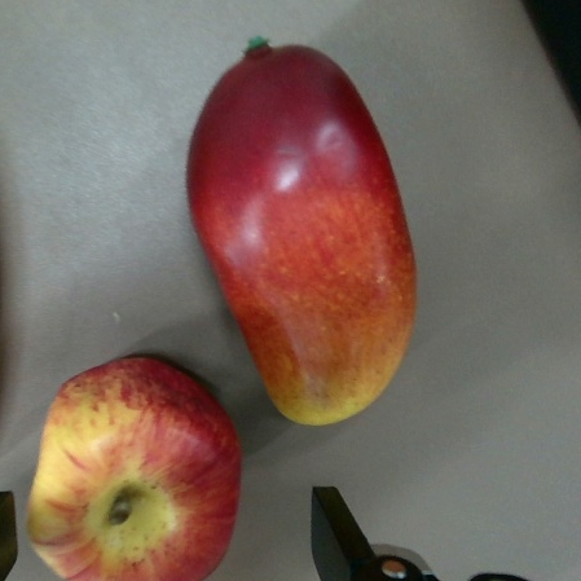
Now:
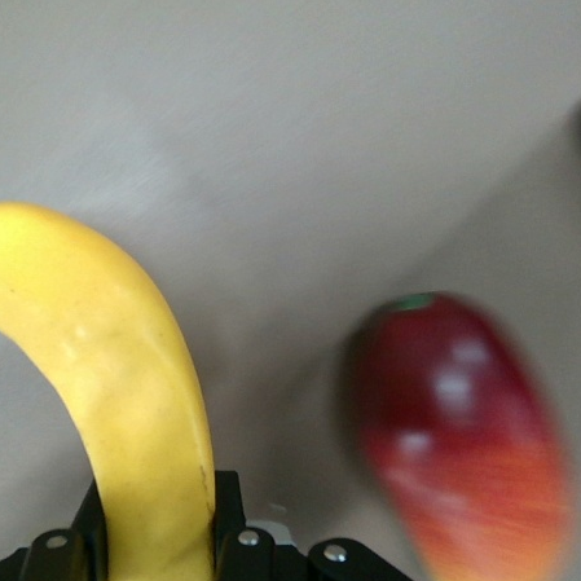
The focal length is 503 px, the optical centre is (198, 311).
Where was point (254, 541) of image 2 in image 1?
on the gripper
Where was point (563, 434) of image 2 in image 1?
[441, 278]
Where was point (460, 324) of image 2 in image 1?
[310, 77]
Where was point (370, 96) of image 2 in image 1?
out of view
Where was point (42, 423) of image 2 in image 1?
out of view
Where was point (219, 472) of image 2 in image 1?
on the gripper
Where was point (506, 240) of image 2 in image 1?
[399, 51]
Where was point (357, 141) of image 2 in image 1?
out of view
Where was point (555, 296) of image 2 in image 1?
[447, 123]
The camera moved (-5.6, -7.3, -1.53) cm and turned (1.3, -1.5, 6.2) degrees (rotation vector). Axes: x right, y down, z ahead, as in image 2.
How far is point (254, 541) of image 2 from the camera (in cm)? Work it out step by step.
Match in image 1: it moves with the camera, so can't triangulate
Estimated depth ≈ 11.6 cm
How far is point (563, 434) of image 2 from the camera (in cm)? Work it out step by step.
Match in image 1: (441, 278)
Lens distortion: small
Without the rotation = (441, 278) rotated by (-1.3, 1.5, -6.2) degrees = (453, 262)
Parallax in y = 262 − 434 = -172 px
Pixels from centre = 262 − 311 = -49 px
Depth = (focal length × move down − pixels from centre × move ahead) ÷ parallax = (503 × (-7.3) − (-49) × (-1.53)) ÷ (-172) = (-3671.9 − 74.97) ÷ (-172) = -3746.87 ÷ (-172) = 21.8 cm
